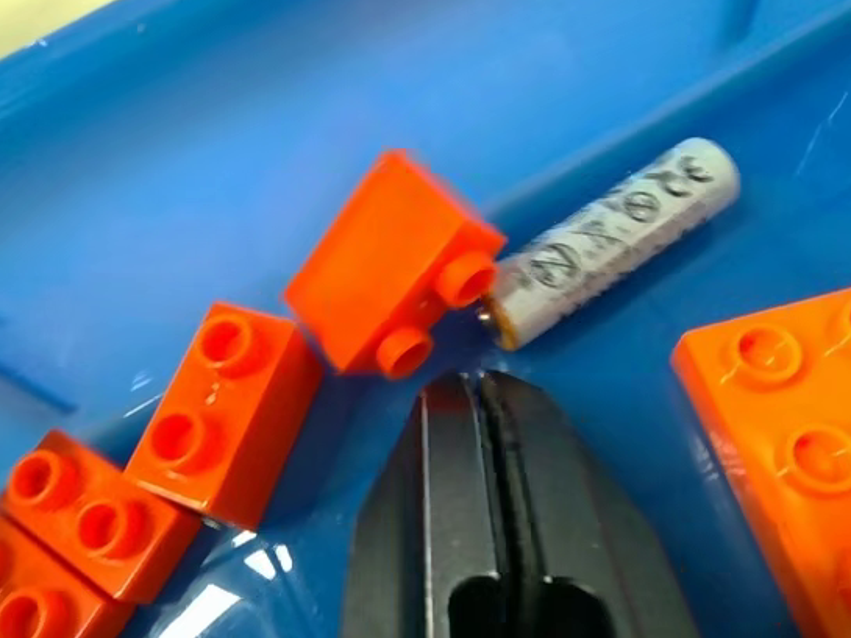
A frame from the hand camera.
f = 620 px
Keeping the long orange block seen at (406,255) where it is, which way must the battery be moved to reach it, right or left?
Left
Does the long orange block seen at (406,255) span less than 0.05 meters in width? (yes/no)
Yes
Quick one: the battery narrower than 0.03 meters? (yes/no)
Yes
